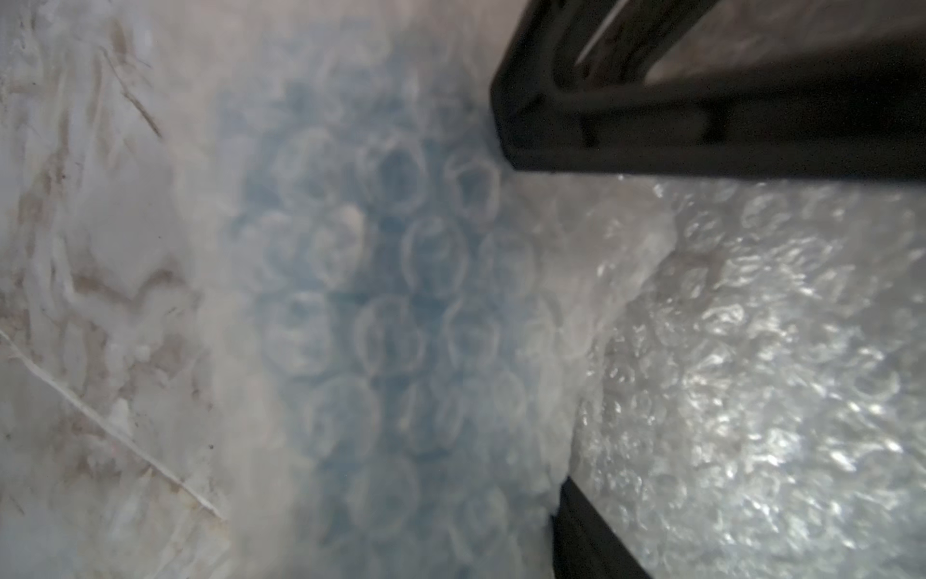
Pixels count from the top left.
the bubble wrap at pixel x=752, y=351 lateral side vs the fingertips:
right
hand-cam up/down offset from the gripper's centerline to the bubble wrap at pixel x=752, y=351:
up by 42 mm
